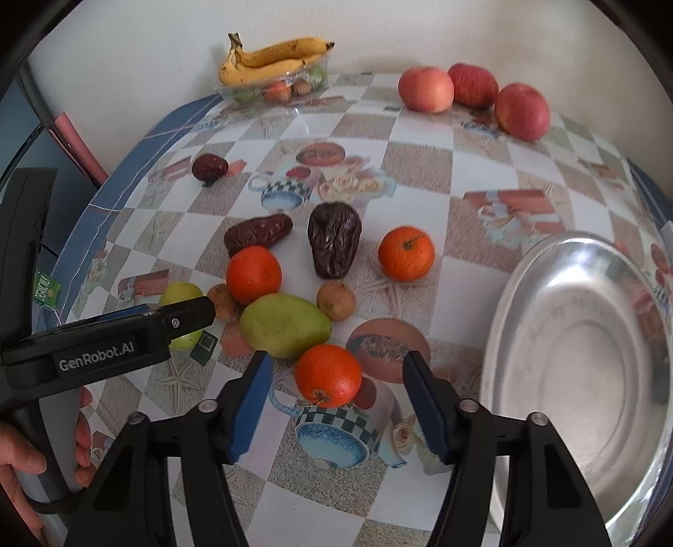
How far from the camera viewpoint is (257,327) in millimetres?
137

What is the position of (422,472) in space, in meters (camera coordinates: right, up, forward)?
(0.051, -0.107, 0.117)

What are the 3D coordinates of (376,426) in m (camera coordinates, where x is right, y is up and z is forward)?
(0.024, -0.080, 0.134)

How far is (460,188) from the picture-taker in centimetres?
19.3

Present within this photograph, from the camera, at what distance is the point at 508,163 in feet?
0.638

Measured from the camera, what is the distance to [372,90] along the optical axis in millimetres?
308

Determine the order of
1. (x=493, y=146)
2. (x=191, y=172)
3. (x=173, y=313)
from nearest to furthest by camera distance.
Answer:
(x=173, y=313) → (x=493, y=146) → (x=191, y=172)

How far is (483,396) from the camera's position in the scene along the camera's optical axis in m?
0.103

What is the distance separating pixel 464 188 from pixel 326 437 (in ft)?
0.715

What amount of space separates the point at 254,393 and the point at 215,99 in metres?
0.633

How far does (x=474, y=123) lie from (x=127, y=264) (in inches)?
17.95

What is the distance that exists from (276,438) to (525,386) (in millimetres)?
162

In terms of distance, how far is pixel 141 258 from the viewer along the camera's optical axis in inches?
9.13

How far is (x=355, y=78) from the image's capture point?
337 millimetres

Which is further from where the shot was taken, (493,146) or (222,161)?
(222,161)

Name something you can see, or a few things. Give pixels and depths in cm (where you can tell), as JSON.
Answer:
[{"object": "steel bowl", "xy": [589, 358]}, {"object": "orange", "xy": [328, 375], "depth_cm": 12.2}]

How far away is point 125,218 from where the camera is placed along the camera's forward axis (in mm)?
280

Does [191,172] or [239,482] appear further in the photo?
[191,172]
